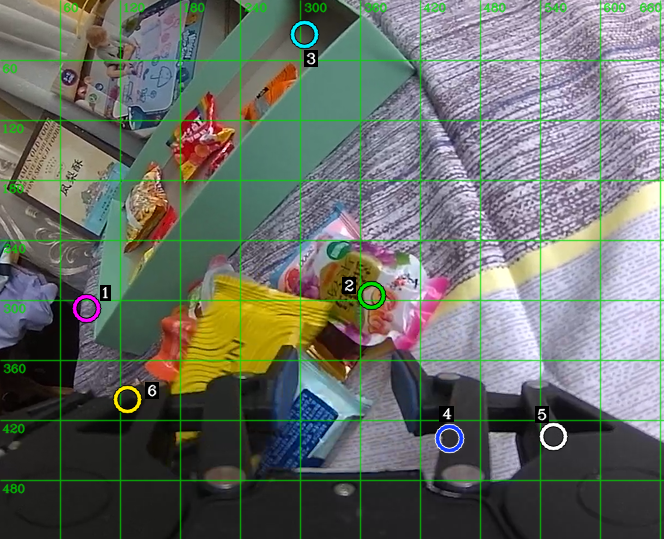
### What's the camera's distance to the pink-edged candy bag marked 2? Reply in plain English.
19.1 cm or so.

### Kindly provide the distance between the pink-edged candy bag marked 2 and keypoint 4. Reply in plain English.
Around 12.5 cm, point to point.

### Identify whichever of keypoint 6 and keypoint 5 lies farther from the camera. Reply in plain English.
Probably keypoint 6.

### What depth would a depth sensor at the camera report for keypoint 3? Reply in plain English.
Looks like 37.8 cm.

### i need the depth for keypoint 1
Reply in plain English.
Roughly 58.7 cm from the viewpoint.

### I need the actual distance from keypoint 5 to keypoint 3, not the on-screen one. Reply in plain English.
Estimated: 42.9 cm.

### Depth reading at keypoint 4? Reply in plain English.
6.7 cm.

